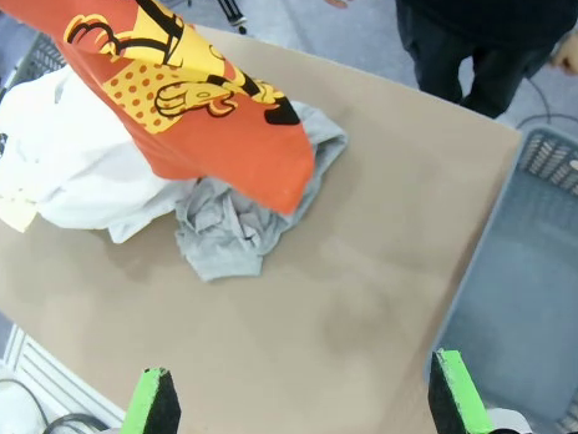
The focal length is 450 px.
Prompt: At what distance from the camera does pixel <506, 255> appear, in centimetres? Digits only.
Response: 52.4

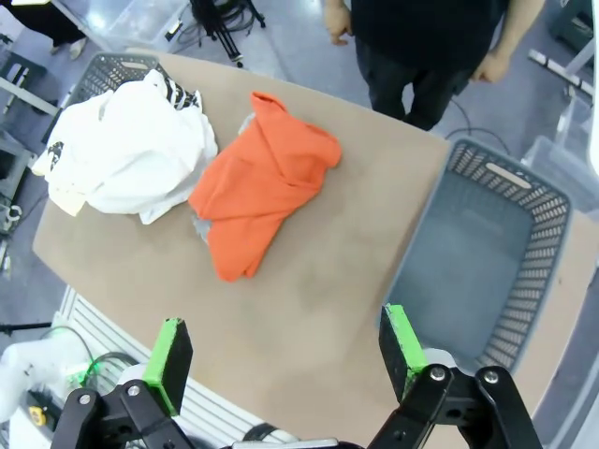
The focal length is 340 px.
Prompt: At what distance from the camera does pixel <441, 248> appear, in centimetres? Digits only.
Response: 54.0

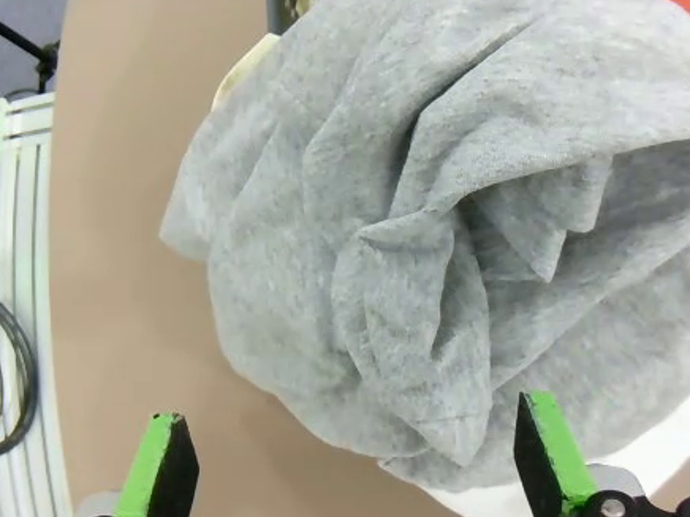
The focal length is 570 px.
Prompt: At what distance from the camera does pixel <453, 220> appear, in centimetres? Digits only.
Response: 15.7

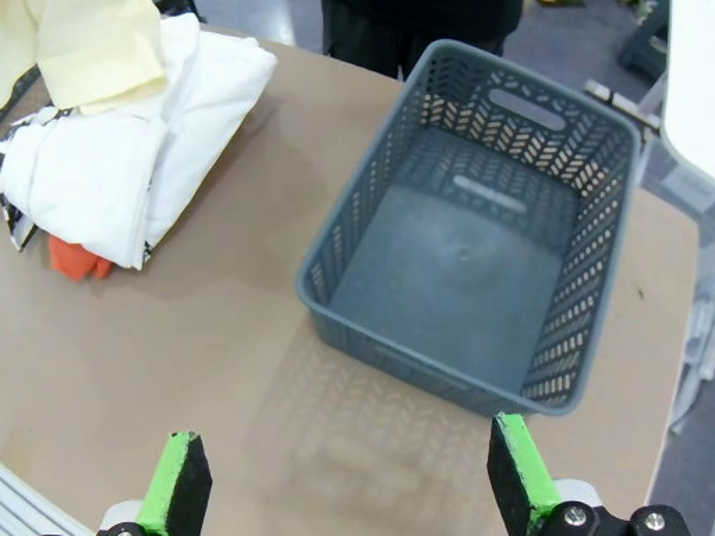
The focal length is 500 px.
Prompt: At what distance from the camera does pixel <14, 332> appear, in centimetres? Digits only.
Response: 45.3

